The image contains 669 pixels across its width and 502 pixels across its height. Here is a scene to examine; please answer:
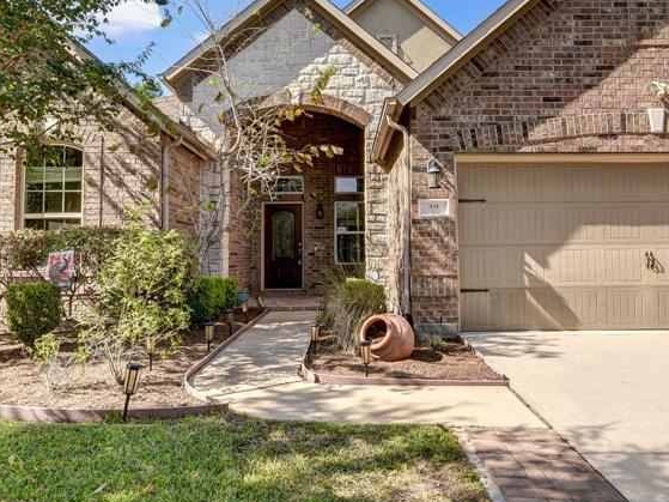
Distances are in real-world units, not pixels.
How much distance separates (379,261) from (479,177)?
4.32m

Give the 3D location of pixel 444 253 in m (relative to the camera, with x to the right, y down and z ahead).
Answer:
(1.58, 0.03, 7.86)

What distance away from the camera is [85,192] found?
1048 centimetres

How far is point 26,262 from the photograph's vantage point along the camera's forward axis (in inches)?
369

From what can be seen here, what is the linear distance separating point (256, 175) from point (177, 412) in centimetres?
641

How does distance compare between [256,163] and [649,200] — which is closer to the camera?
[649,200]

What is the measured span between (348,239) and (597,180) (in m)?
8.08

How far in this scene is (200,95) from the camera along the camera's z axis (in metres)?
12.8

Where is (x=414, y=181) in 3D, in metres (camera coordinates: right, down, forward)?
(1.17, -1.01, 7.98)

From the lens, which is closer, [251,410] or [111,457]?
[111,457]

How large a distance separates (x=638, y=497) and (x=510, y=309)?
5271mm

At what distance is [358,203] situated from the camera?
50.3 feet

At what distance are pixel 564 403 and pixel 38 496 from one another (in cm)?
393

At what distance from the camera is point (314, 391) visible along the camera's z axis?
214 inches

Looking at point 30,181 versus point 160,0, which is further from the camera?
point 30,181

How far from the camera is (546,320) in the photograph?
8.10 metres

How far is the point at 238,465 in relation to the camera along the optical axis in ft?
11.6

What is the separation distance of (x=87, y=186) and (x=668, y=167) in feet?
32.2

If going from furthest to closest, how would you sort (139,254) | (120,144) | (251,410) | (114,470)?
1. (120,144)
2. (139,254)
3. (251,410)
4. (114,470)

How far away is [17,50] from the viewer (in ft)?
26.2

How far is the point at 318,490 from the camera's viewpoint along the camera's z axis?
3143mm

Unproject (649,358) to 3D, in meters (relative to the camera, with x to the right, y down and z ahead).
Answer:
(3.68, 1.25, 6.30)

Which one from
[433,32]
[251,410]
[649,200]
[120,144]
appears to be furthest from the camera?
[433,32]
